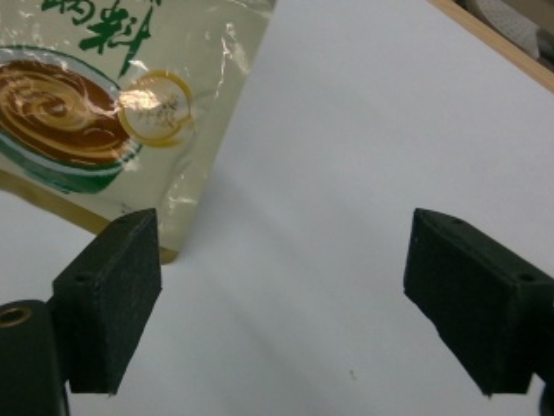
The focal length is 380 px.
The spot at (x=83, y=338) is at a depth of 62 millimeters.
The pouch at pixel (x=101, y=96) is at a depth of 157 millimeters.
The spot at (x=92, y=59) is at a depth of 156 millimeters.
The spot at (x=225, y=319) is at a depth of 157 millimeters.
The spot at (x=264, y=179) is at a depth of 201 millimeters.
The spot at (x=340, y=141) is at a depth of 234 millimeters.
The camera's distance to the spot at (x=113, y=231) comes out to 80 millimeters.
